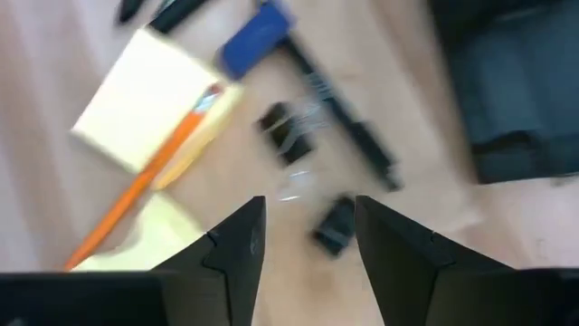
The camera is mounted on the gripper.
Query: What's the camera depth reading for the blue-capped dark pen at (298, 68), in millimeters?
Result: 176
Query: Where along the depth axis is the binder clips at (286, 132), counting from the camera, in millimeters?
Result: 168
Query: What depth would a depth sensor at the camera report for the surface at (279, 283), in millimeters?
Result: 164
